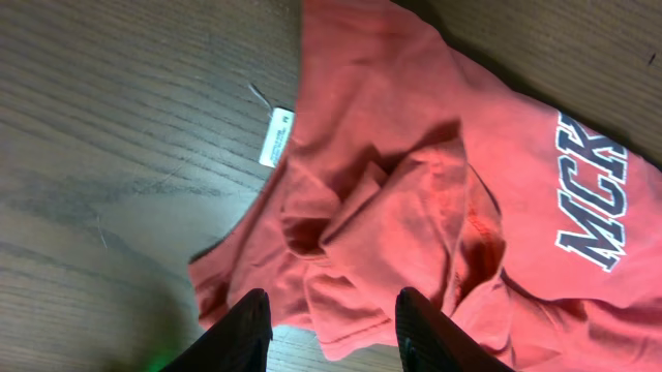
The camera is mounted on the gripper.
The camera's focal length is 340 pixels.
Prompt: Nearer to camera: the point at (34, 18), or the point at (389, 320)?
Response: The point at (34, 18).

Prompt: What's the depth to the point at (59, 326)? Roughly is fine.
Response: 8 in.

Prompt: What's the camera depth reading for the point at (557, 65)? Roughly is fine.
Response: 7 in.

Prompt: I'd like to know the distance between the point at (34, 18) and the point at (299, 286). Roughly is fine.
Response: 7 in.

